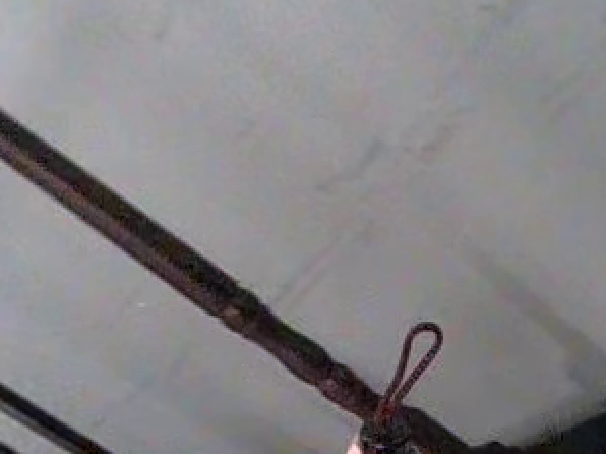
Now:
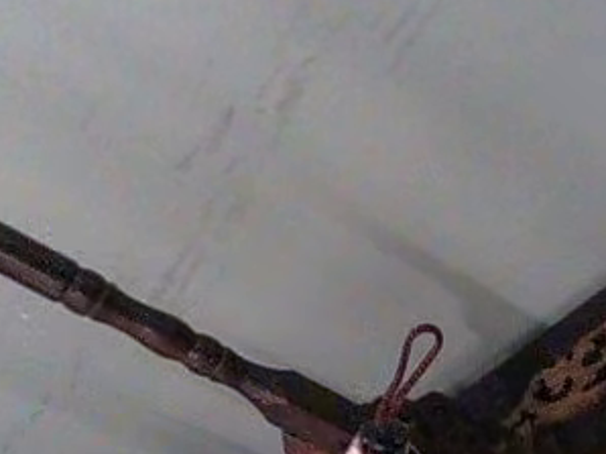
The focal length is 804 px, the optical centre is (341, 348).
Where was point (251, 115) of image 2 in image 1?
[398, 151]
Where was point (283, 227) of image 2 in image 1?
[408, 258]
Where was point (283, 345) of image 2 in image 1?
[384, 367]
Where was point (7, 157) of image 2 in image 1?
[158, 159]
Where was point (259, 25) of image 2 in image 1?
[423, 70]
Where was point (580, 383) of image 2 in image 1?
out of view
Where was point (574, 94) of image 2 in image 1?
out of view
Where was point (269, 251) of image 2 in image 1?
[389, 278]
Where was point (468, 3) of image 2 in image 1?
out of view
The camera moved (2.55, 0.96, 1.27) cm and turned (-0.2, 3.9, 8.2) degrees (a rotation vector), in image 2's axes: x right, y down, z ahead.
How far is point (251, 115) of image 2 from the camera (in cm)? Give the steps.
Match in image 1: (398, 151)
Lens distortion: small
With the camera's turn undone = (398, 151) rotated by (0.2, -3.9, -8.2) degrees = (315, 146)
Parallax in x = 315 - 251 = 64 px
Pixels from centre = 315 - 341 = -26 px
Depth = (focal length * move right - pixels from centre * move ahead) / parallax = (804 * 2.55 - (-26) * 1.27) / 64 = (2050.2 - (-33.02)) / 64 = 2083.22 / 64 = 32.6 cm
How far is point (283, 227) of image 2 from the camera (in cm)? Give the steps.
Match in image 1: (408, 258)
Lens distortion: small
With the camera's turn undone = (408, 258) rotated by (0.2, -3.9, -8.2) degrees = (340, 251)
Parallax in x = 340 - 283 = 57 px
Pixels from centre = 340 - 341 = -1 px
Depth = (focal length * move right - pixels from centre * move ahead) / parallax = (804 * 2.55 - (-1) * 1.27) / 57 = (2050.2 - (-1.27)) / 57 = 2051.47 / 57 = 36.0 cm
